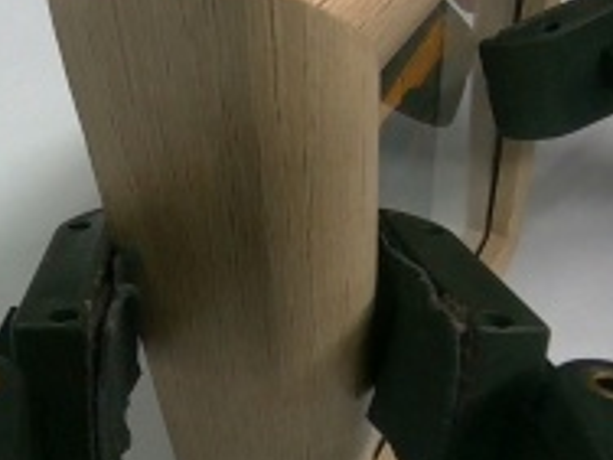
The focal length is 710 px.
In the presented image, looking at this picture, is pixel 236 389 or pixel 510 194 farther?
pixel 510 194

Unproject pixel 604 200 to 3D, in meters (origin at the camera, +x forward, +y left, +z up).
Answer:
(0.257, -0.098, 0.010)

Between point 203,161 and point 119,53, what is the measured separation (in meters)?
0.014

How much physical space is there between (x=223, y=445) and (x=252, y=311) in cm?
2.7

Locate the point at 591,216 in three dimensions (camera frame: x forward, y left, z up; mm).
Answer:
(249, -91, 4)

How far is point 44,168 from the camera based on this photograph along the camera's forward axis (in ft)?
0.636

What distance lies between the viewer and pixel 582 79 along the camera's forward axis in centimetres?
14.8

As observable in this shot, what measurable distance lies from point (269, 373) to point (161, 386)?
2.2 cm

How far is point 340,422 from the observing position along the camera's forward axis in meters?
0.090

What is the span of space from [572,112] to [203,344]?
0.097 meters

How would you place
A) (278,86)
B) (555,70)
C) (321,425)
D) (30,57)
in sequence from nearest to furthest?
(278,86) < (321,425) < (555,70) < (30,57)

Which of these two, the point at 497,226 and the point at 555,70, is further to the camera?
the point at 497,226

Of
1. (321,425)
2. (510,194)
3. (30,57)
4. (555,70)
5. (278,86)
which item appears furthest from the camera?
(30,57)

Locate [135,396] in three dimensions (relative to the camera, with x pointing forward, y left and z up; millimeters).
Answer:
(160, 40, -39)

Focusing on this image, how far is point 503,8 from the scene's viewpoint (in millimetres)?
141

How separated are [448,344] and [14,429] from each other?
0.143ft

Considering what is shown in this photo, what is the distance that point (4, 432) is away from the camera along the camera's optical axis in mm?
59

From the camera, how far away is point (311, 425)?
88 mm

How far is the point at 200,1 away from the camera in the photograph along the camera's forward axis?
0.063 metres

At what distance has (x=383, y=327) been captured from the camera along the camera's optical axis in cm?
9.1

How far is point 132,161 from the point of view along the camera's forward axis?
0.256 feet
